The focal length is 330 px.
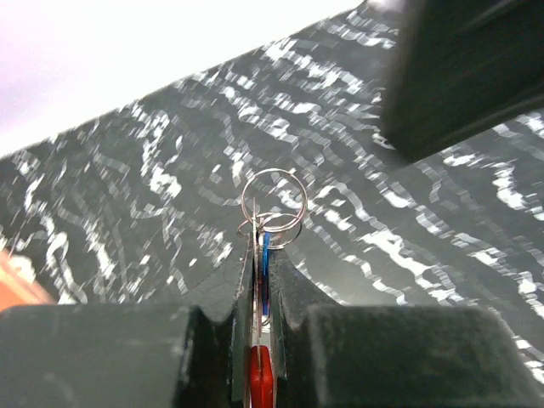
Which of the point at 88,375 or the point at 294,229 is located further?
the point at 294,229

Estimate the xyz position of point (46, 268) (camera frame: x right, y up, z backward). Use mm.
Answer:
(-220, -62, -330)

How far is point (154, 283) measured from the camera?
1.038 feet

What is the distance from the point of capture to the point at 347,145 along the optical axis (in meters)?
0.419

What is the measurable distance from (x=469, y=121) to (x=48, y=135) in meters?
0.519

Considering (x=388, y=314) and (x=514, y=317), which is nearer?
(x=388, y=314)

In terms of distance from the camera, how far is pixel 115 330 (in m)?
0.032

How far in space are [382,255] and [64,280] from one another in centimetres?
31.1

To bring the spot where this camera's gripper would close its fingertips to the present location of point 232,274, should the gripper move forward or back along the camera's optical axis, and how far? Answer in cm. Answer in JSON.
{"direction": "back", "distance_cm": 5.0}

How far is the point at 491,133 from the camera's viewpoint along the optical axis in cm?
42.3

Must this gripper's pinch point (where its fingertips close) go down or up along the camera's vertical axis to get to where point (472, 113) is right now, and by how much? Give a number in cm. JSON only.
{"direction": "up", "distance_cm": 3.9}

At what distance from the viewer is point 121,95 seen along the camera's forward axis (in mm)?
493

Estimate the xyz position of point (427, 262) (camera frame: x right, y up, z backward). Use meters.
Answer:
(0.155, -0.054, -0.319)

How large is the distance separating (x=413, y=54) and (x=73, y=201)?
1.324 ft

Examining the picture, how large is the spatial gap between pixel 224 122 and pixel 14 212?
0.272 metres

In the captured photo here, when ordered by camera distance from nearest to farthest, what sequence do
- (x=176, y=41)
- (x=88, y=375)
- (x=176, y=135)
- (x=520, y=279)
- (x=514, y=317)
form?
1. (x=88, y=375)
2. (x=514, y=317)
3. (x=520, y=279)
4. (x=176, y=135)
5. (x=176, y=41)

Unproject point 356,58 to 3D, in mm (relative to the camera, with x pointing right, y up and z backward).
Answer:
(148, 242, -541)

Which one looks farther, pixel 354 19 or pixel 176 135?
pixel 354 19

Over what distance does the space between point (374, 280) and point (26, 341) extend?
0.310 m

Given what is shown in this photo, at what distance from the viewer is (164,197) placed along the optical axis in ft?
1.243

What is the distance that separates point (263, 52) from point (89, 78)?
0.899 ft

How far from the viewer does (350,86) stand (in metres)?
0.494

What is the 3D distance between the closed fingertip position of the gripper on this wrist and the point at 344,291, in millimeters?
182

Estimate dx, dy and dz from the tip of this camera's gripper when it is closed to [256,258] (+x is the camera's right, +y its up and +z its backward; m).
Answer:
(-0.002, 0.000, 0.028)

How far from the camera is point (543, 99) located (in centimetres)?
6.5

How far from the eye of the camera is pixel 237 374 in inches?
2.40

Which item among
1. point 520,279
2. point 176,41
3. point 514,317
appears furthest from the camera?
point 176,41
